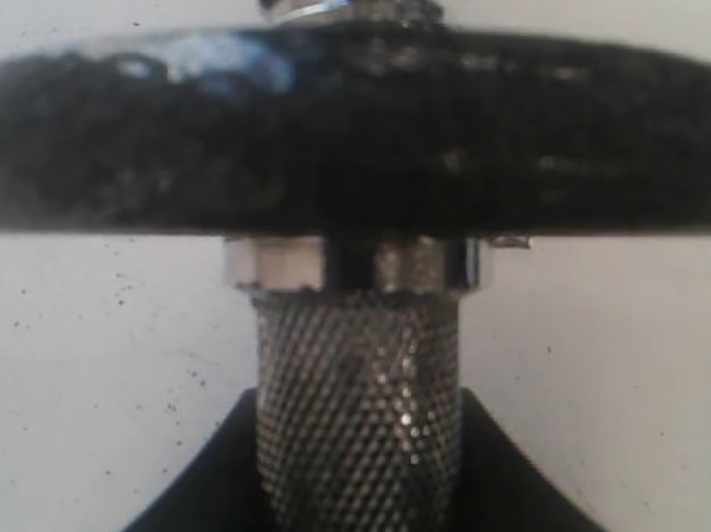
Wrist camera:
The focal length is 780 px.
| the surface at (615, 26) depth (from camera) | 19 centimeters |
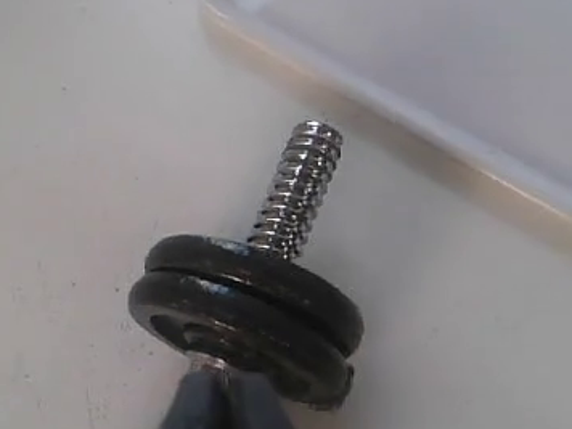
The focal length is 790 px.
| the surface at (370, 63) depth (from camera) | 43 centimeters |
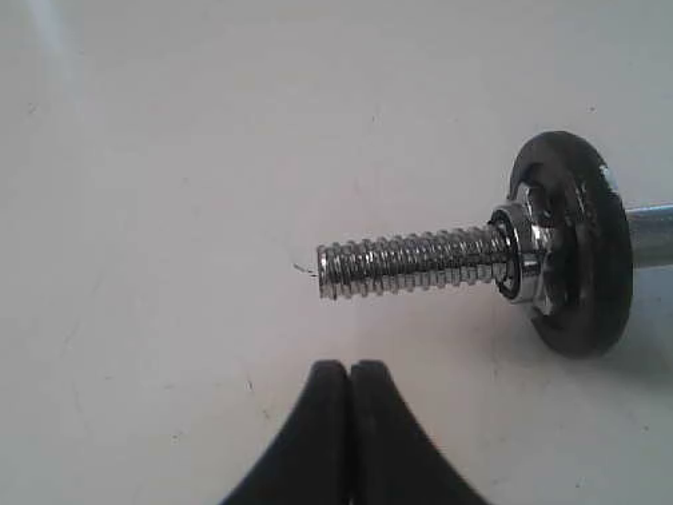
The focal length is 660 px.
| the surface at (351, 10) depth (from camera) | 44 centimeters |
